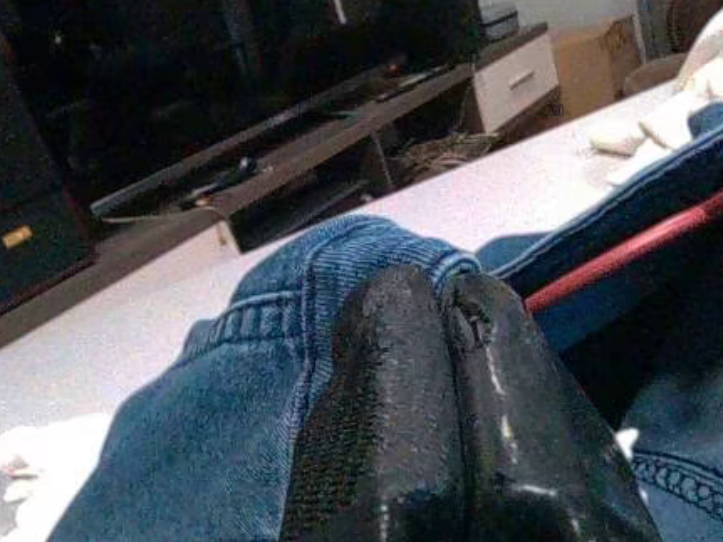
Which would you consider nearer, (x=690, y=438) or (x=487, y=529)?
(x=487, y=529)

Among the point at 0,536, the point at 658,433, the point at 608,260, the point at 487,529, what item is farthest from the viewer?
the point at 0,536

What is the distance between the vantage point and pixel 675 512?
15.8 cm

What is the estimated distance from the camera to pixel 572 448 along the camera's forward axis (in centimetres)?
6.4

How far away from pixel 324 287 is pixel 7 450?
41.8 centimetres

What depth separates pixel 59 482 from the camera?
14.97 inches

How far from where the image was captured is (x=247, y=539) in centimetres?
11.5

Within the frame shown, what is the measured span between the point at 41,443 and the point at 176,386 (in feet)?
1.167

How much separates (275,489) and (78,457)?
1.081 feet

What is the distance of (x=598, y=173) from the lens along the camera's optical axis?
66.7cm

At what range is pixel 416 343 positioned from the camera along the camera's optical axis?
7.3cm

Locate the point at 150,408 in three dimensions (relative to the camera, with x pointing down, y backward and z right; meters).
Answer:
(0.029, -0.146, -0.044)

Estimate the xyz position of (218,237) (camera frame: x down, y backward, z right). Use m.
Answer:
(-0.069, -1.424, -0.293)

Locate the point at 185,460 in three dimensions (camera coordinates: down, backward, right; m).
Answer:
(0.036, -0.131, -0.033)

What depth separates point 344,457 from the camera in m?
0.063

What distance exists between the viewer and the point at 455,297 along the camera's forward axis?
8.8 centimetres

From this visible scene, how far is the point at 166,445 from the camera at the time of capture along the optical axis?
0.444 ft

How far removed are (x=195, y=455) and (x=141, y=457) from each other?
0.058ft

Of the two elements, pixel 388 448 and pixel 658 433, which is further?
pixel 658 433

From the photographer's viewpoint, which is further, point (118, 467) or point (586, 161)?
point (586, 161)

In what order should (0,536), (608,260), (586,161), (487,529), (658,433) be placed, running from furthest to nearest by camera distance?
(586,161) > (0,536) > (658,433) > (608,260) > (487,529)
